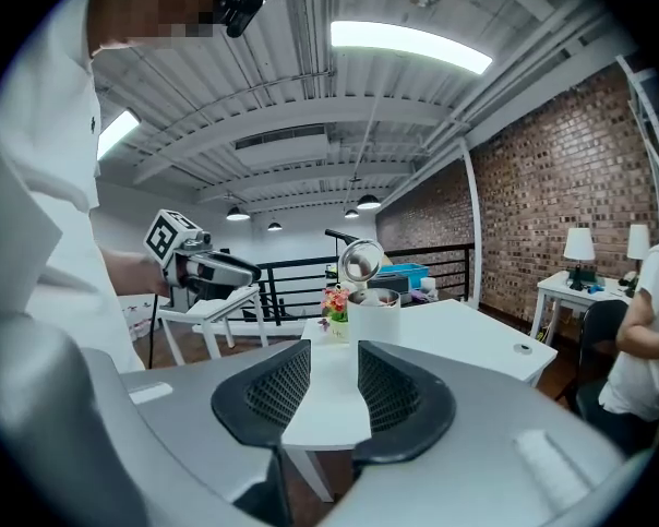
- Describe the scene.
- A gripper with two dark, textured fingers points toward a white table holding a white container, a small potted plant with flowers and other items. A person in white stands on the left near another gripper device with a black-and-white marker, and someone is seated at the right edge. The room has a metal ceiling with exposed beams, a brick wall, a black railing and lamps.
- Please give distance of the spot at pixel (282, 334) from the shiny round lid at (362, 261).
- 215 cm
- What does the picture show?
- It shows a wide-angle view from a gripper facing a white table with a container and flowers, in a room with a brick wall and people on either side.
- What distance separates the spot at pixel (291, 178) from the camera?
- 359 cm
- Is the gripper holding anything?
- No, it's empty.
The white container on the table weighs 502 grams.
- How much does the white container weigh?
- The white container weighs 502 grams.
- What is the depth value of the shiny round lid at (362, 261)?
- 44 cm
